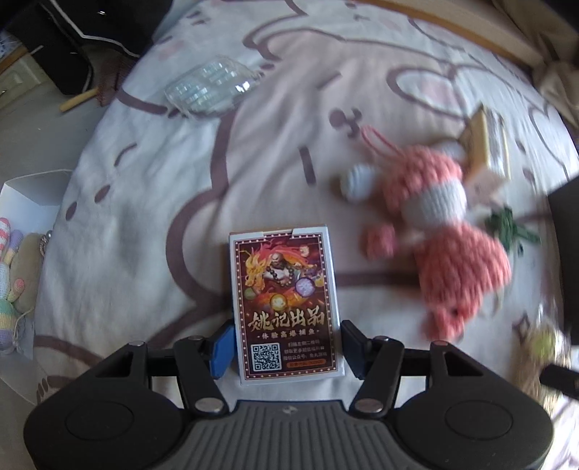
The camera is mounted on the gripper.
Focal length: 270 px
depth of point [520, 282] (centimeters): 15.2
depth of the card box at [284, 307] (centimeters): 13.6
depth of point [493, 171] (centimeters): 13.4
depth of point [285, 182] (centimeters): 17.4
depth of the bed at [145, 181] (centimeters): 18.1
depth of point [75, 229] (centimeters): 17.9
